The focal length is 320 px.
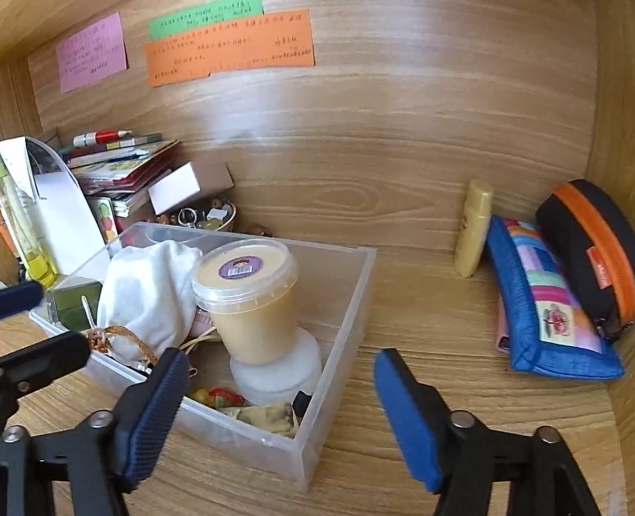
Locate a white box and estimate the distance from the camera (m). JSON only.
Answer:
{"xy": [190, 186], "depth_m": 0.315}

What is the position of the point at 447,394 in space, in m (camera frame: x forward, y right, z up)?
(0.222, 0.103, -0.103)

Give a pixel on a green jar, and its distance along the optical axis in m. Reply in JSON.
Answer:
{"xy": [72, 305], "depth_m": 0.208}

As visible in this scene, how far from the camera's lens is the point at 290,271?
0.192 m

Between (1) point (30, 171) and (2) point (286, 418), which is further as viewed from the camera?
(1) point (30, 171)

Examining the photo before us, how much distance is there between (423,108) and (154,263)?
0.286 m

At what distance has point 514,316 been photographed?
21.6 centimetres

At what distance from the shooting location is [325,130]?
1.084 ft

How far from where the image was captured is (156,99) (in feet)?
1.104

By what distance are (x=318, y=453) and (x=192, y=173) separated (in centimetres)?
28.0

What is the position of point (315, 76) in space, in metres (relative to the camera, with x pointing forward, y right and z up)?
(0.299, 0.002, 0.187)

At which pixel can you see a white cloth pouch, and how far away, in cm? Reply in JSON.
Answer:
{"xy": [148, 292], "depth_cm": 19.8}

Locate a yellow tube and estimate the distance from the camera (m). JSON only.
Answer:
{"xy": [474, 229], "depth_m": 0.299}

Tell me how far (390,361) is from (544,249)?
25.4 centimetres

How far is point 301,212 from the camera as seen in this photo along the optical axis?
1.275ft

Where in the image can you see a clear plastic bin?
(342,344)

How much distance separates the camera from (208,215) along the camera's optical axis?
346 millimetres

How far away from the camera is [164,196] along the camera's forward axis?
1.072ft

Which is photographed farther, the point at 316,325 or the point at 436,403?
the point at 316,325

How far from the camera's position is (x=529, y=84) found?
0.810 feet

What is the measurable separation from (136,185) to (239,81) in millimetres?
161

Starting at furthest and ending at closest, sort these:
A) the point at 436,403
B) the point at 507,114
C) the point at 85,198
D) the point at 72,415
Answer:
the point at 85,198
the point at 507,114
the point at 72,415
the point at 436,403
